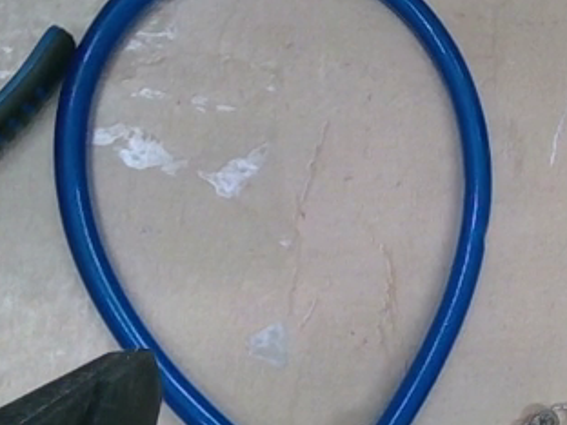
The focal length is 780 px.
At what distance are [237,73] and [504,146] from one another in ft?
0.39

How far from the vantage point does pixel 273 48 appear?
33.3 cm

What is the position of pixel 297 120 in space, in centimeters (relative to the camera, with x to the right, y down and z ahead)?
(0.7, -3.8, 33.0)

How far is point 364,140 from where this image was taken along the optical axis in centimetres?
33.1

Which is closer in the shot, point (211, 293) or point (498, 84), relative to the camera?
point (211, 293)

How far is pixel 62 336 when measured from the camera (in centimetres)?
31.2

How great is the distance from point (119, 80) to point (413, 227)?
0.13 meters

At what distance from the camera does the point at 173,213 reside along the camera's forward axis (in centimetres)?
32.1

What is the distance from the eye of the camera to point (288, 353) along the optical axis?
1.042 feet

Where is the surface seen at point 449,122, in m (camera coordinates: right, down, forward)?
(0.073, -0.039, 0.335)

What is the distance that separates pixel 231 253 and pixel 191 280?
0.02 m

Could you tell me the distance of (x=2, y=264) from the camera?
1.030 ft

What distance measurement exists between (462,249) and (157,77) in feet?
0.47

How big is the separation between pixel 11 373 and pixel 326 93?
16.4 cm

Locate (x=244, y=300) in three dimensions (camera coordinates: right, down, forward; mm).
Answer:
(-14, 35, 319)

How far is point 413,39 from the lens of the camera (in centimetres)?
33.9

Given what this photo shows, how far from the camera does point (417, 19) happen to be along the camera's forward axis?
13.02 inches

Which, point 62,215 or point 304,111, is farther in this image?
point 304,111

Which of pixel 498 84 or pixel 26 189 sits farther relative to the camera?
pixel 498 84

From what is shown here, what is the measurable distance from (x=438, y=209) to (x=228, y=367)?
10.9cm

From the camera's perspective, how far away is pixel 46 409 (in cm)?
11.2
